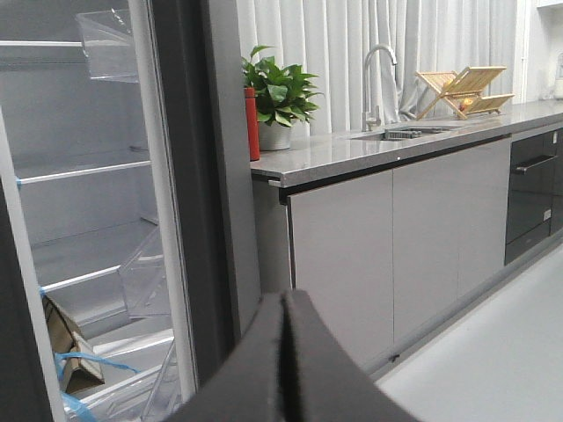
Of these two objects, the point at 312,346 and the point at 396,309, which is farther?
the point at 396,309

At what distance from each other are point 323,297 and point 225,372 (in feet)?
4.325

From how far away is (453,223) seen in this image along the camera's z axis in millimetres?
1896

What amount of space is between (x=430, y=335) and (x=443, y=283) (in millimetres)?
244

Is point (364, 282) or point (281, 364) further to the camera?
point (364, 282)

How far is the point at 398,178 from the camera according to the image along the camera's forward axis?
1.576 m

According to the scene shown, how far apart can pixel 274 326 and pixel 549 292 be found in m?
2.312

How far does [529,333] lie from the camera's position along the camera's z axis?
1.704 m

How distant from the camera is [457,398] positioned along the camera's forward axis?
54.15 inches

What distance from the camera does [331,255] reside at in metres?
1.364

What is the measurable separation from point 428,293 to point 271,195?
0.982 metres

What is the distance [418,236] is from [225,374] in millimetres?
1735

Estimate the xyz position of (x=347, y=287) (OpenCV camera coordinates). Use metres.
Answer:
(0.230, 0.289, 1.440)

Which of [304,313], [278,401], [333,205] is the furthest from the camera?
[333,205]

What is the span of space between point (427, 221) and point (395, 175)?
31.6cm

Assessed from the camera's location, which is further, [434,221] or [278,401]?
[434,221]

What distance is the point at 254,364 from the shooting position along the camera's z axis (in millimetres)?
78

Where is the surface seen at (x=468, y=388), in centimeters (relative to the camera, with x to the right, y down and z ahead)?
(61.7, 60.9, 142.2)

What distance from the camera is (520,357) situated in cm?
156.4

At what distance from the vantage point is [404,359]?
5.288ft

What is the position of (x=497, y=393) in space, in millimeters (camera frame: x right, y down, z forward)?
(698, 615, 1395)

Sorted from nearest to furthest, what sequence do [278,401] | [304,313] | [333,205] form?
1. [278,401]
2. [304,313]
3. [333,205]

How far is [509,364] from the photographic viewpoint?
5.016ft
